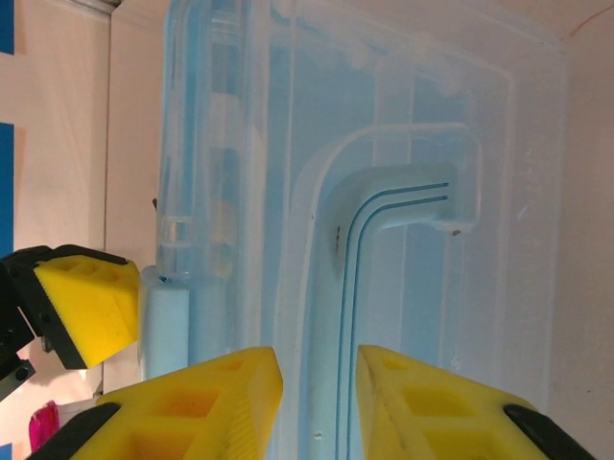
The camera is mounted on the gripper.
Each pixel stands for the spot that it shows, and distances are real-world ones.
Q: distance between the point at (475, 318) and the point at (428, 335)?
3.1 centimetres
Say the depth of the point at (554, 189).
18.0 centimetres
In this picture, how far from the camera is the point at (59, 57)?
63.8 centimetres
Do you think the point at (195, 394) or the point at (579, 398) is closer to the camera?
the point at (195, 394)
